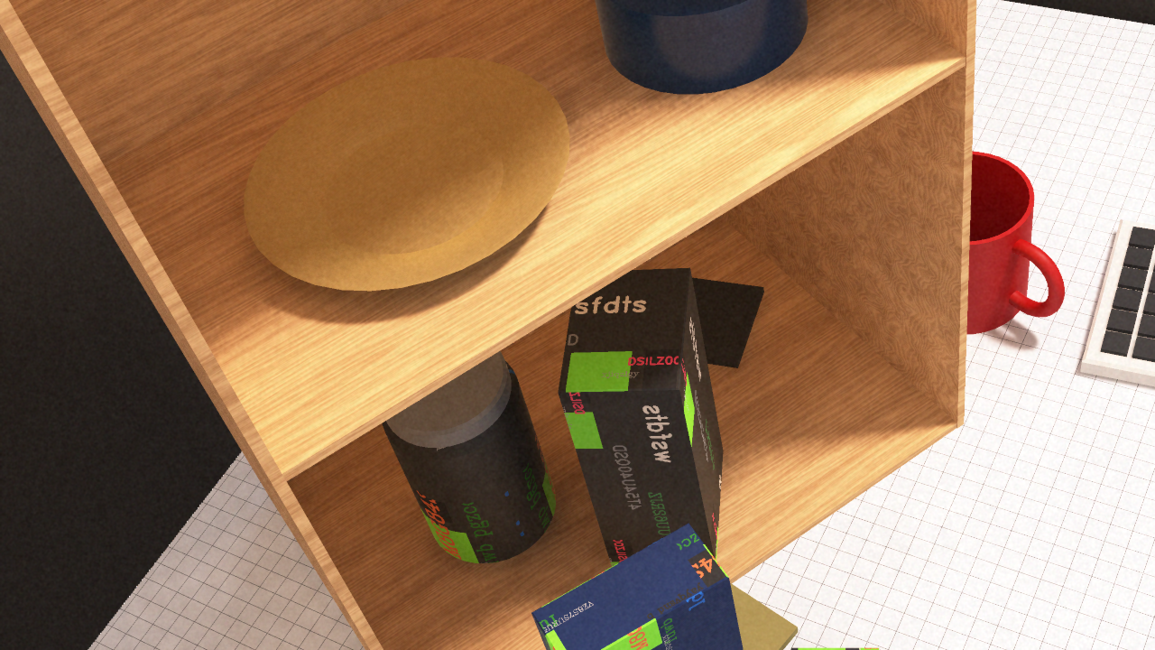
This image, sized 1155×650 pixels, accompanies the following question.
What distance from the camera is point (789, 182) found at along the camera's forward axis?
0.943 m

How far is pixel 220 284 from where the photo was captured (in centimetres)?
68.9

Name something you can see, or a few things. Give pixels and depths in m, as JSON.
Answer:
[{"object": "box", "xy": [643, 411], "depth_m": 0.769}]

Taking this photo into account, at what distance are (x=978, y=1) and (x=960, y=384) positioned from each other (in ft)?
1.427

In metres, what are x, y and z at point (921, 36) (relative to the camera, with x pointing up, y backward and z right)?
(0.142, -0.714, 0.169)

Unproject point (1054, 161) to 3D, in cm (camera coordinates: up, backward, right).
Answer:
(11.9, -105.7, 34.7)

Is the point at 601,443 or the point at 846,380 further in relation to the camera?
the point at 846,380

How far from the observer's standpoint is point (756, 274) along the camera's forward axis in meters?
1.030

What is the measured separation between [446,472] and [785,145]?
28.5 centimetres

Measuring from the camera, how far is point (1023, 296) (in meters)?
0.949

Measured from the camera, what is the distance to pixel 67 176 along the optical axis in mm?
1180

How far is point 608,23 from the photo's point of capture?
71.6cm

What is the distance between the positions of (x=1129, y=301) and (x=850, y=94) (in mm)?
347

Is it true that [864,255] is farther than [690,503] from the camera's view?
Yes

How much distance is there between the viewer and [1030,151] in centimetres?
106.8

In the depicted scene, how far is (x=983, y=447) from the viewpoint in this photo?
35.79 inches

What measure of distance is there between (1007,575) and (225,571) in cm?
49.3

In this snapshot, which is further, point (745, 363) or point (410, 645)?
point (745, 363)
